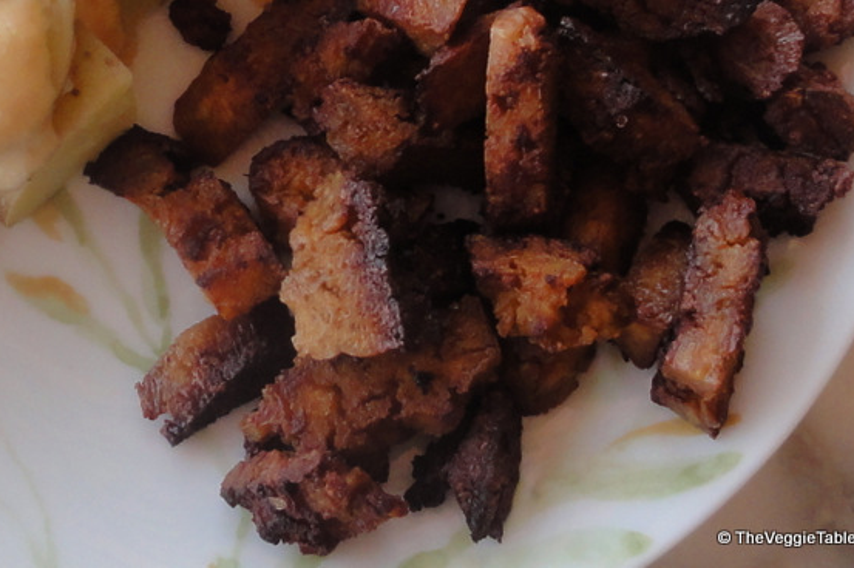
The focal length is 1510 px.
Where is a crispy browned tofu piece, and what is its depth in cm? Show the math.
Pixel: (379, 391)
Edges: (246, 437), (499, 351)
Size in pixels = √((499 - 246)² + (437 - 351)²) = 267 px
Physical size ≈ 4.7 cm
Distance from the camera = focal length · physical size / size in pixels = 1510 · 4.7 / 267 = 26.6 cm
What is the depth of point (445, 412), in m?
0.264
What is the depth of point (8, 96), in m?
0.259
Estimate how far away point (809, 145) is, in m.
0.268
